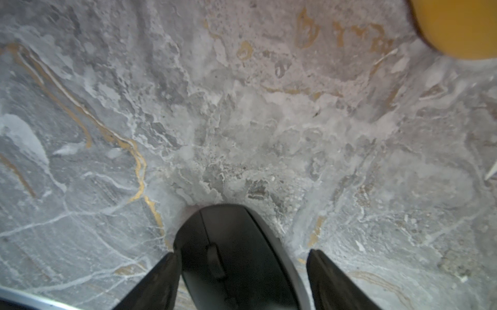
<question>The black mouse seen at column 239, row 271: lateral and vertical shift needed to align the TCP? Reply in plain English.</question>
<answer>0.3 centimeters left and 0.1 centimeters down to line up with the black mouse seen at column 239, row 271.</answer>
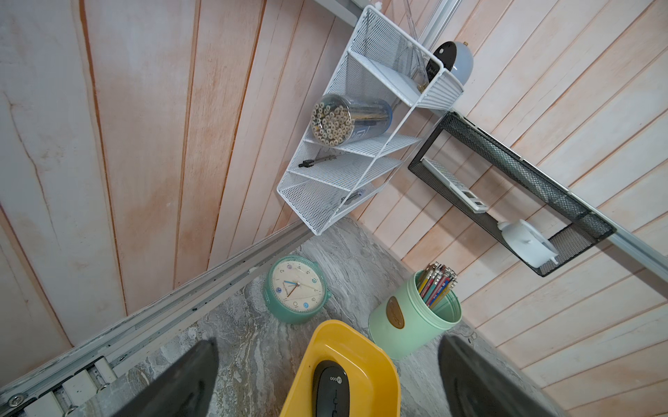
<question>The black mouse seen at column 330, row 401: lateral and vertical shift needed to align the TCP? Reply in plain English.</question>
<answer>0.4 centimeters right and 30.2 centimeters down to line up with the black mouse seen at column 330, row 401.</answer>
